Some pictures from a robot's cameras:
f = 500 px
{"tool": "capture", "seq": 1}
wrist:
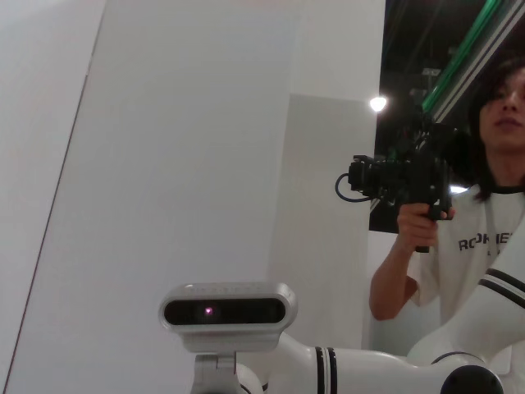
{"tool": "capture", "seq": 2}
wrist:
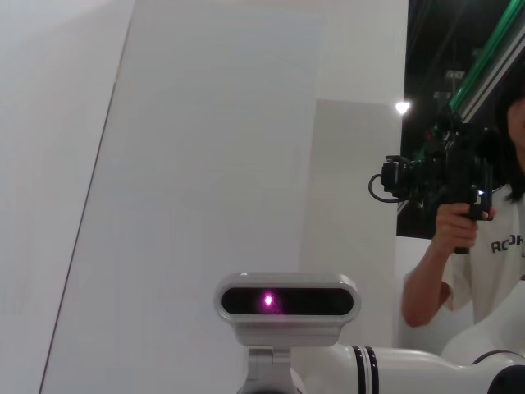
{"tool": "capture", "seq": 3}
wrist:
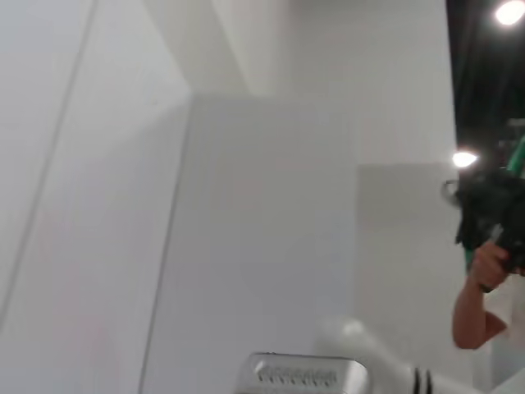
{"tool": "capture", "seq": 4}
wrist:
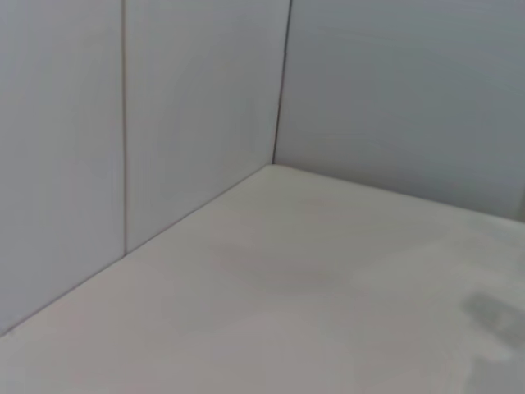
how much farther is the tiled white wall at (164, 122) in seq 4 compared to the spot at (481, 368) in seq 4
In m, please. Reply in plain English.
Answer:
Compared with the spot at (481, 368) in seq 4, the tiled white wall at (164, 122) in seq 4 is farther from the lens by 0.09 metres.
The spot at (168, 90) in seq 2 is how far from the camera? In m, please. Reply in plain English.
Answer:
The camera depth at the spot at (168, 90) in seq 2 is 0.97 metres.
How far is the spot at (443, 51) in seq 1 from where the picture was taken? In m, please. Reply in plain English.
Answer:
The spot at (443, 51) in seq 1 appears at a camera distance of 4.45 metres.
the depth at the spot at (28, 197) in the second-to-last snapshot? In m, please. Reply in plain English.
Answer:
Measured from the camera, the spot at (28, 197) in the second-to-last snapshot is 0.66 metres away.
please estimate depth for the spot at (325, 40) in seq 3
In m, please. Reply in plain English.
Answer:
The image puts the spot at (325, 40) in seq 3 at a depth of 2.43 metres.
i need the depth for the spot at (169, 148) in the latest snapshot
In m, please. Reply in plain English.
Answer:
The spot at (169, 148) in the latest snapshot appears at a camera distance of 0.53 metres.
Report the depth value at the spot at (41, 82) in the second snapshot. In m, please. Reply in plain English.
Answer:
The estimated depth of the spot at (41, 82) in the second snapshot from the camera is 0.73 metres.
